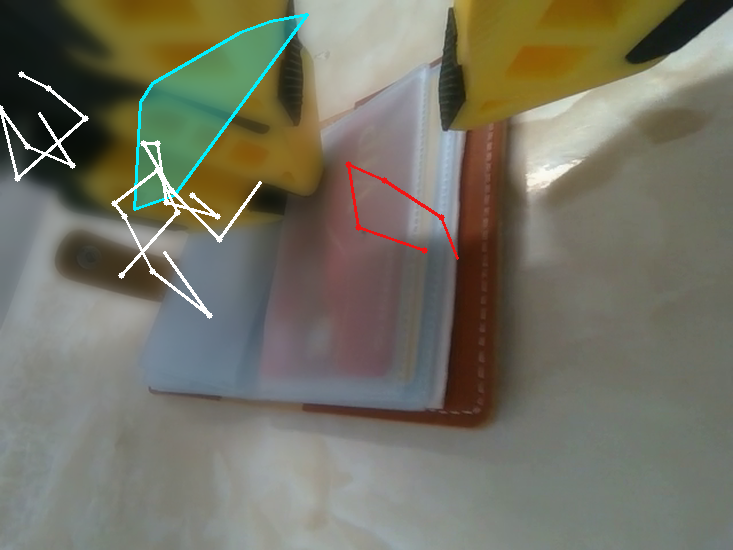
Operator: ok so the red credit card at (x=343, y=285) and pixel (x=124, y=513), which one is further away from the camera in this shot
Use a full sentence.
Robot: Of the red credit card at (x=343, y=285) and pixel (x=124, y=513), the camera is farther from pixel (x=124, y=513).
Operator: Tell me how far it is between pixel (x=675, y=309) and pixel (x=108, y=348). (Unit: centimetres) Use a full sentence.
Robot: A string stretched from pixel (x=675, y=309) to pixel (x=108, y=348) would measure 26.6 cm.
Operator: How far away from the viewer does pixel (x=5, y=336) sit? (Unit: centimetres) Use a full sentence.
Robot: The camera depth at pixel (x=5, y=336) is 44.7 cm.
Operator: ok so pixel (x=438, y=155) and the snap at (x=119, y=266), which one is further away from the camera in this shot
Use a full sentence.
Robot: Comparing pixel (x=438, y=155) with the snap at (x=119, y=266), the object at greater depth is the snap at (x=119, y=266).
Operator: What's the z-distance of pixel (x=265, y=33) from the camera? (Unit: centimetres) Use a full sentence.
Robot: Pixel (x=265, y=33) is at a depth of 6.6 cm.
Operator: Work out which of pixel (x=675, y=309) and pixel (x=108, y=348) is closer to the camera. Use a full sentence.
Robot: From the camera's viewpoint, the closer of pixel (x=675, y=309) and pixel (x=108, y=348) is pixel (x=675, y=309).
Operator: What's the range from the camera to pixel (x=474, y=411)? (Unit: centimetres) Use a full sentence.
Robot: The distance between the lens and pixel (x=474, y=411) is 9.2 cm.
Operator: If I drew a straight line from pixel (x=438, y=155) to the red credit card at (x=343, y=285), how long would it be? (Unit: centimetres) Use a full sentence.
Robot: The vector from pixel (x=438, y=155) to the red credit card at (x=343, y=285) has a length of 4.2 cm.
